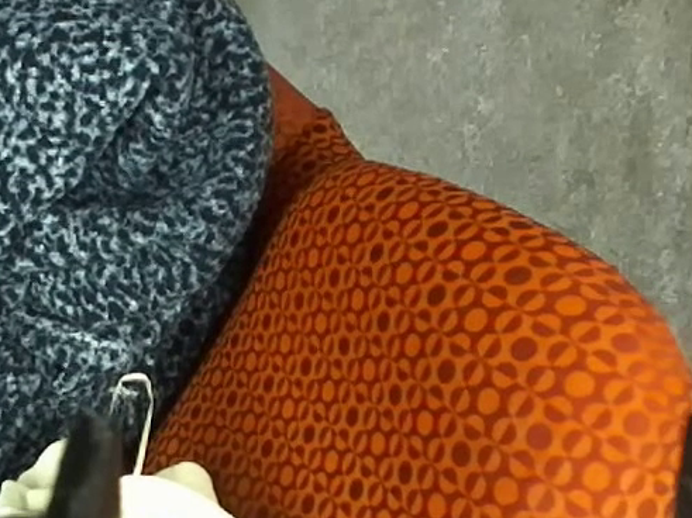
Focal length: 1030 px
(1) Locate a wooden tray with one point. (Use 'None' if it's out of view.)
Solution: None
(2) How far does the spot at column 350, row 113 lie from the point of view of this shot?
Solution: 139.2cm
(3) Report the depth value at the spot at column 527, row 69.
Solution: 144.8cm
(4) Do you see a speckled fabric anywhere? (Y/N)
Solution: Y
